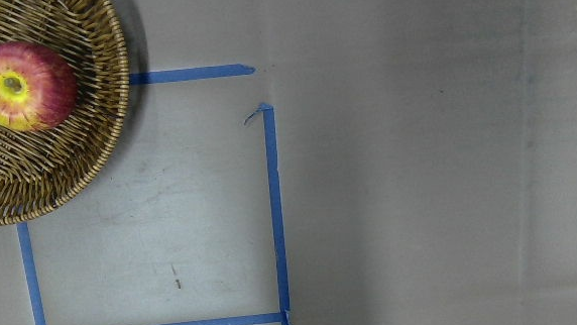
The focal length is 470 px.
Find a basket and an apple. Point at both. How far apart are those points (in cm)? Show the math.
Basket: at (8, 177), depth: about 41.4 cm
Apple: at (23, 86), depth: about 34.4 cm
Difference across the image: about 8.0 cm
Depth difference = 41.4 - 34.4 = 7.0 cm
Distance = sqrt(difference across the image^2 + depth difference^2) = sqrt(8.0^2 + 7.0^2) = 10.6 cm
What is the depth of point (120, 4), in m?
0.397
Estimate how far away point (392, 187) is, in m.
0.438
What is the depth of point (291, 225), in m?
0.441
